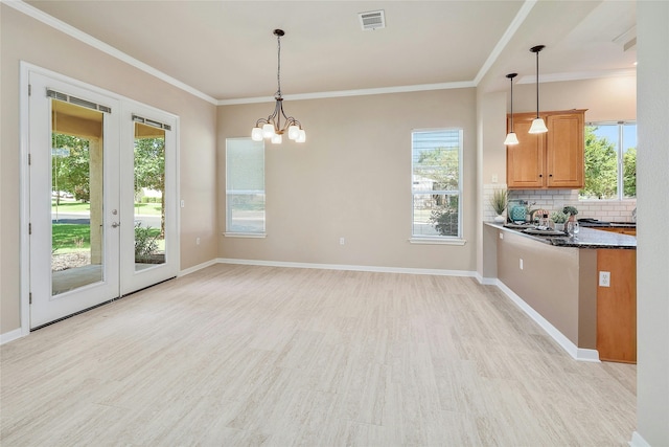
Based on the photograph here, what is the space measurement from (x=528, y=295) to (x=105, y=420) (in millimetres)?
3857

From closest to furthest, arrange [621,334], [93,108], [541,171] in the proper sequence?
[621,334] → [93,108] → [541,171]

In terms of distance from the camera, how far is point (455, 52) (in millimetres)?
4023

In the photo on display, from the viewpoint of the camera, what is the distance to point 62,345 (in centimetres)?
274

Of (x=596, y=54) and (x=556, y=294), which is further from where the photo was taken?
(x=596, y=54)

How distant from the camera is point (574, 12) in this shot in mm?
2465

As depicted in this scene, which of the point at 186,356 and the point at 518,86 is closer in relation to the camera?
the point at 186,356

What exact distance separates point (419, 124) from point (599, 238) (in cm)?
320

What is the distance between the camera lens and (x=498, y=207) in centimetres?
457

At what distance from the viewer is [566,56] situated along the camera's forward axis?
4.05 meters

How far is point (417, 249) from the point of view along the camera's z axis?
17.6ft

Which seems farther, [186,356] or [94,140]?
[94,140]

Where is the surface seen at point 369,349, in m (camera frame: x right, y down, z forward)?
(0.30, 1.06, 2.70)

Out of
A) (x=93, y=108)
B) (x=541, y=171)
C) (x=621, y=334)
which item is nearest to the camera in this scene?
(x=621, y=334)

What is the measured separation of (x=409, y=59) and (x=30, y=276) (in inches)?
191

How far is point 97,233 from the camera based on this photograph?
3.73 metres

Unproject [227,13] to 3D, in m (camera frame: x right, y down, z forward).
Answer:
(-1.06, -2.08, 3.15)

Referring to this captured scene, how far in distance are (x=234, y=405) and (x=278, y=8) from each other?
11.1 feet

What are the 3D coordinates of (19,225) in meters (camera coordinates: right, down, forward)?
(-2.91, 0.02, 2.94)

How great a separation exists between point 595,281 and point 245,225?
5.27m

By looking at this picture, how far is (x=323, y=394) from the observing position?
6.76 feet

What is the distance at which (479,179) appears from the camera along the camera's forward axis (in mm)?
4918

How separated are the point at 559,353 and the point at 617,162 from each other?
3922mm
